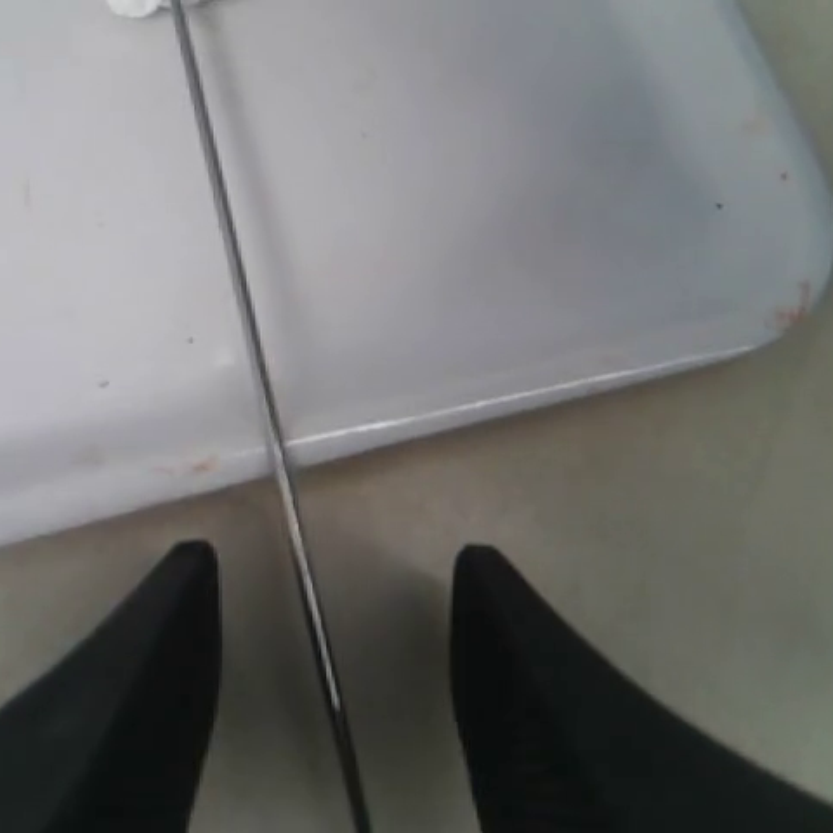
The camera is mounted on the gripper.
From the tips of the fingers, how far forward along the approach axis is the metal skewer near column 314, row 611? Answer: 0.3 inches forward.
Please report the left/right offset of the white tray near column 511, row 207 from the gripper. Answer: It comes to 1.2 inches right.
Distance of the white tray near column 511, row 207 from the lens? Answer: About 6.1 inches from the camera.
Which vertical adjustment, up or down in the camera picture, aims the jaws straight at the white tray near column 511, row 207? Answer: Up.
